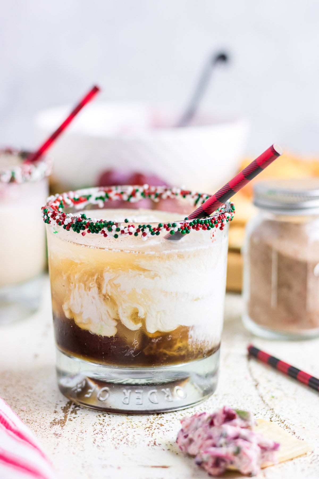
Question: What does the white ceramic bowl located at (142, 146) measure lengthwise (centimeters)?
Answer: 14.8 centimeters

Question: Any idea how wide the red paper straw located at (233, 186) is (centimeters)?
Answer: 0.6 centimeters

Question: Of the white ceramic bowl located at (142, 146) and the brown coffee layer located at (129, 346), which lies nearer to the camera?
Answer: the brown coffee layer

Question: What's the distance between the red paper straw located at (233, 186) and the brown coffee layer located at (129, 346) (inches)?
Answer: 3.5 inches

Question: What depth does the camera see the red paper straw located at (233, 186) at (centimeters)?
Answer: 38.6 centimeters

